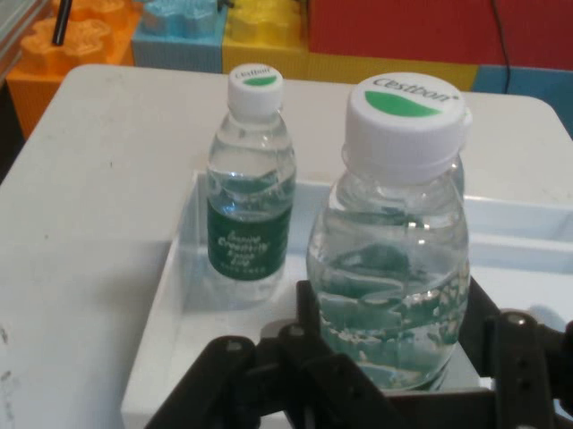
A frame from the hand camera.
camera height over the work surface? The camera is 34.9 centimeters above the work surface.
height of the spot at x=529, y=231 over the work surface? The spot at x=529, y=231 is 5.5 centimeters above the work surface.
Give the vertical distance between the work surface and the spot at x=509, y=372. Measured up from the work surface, the spot at x=509, y=372 is at 25.4 centimeters.
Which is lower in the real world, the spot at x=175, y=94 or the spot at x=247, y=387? The one that's lower is the spot at x=175, y=94.
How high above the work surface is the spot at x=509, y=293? The spot at x=509, y=293 is 7.5 centimeters above the work surface.
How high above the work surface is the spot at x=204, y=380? Relative to the work surface, the height of the spot at x=204, y=380 is 24.1 centimeters.
